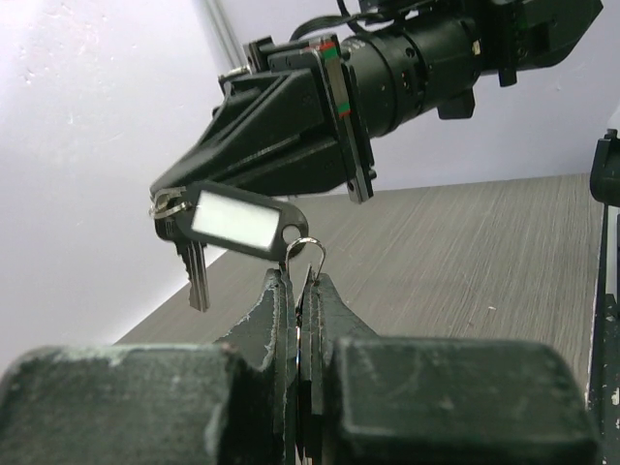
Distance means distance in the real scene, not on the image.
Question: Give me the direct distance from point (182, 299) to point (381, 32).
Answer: 66.0cm

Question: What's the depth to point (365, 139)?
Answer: 17.4cm

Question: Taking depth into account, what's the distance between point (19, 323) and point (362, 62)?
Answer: 68.2cm

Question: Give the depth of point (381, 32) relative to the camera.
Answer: 20.3cm

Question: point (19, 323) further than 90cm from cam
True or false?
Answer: false

